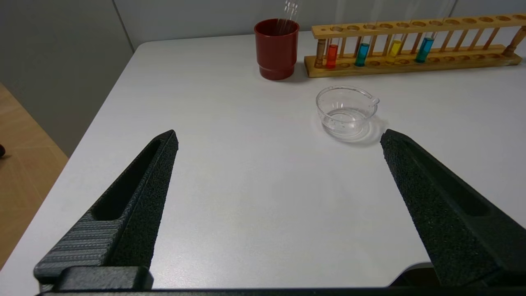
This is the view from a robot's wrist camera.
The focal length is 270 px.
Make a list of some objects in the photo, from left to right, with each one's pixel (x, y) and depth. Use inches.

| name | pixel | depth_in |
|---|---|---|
| dark red cup | [276, 42] | 17.9 |
| glass test tube | [332, 53] | 19.4 |
| clear glass bowl | [344, 112] | 16.9 |
| glass test tube | [363, 48] | 19.2 |
| glass test tube | [395, 45] | 19.4 |
| glass test tube | [425, 48] | 18.9 |
| wooden test tube rack | [467, 44] | 21.5 |

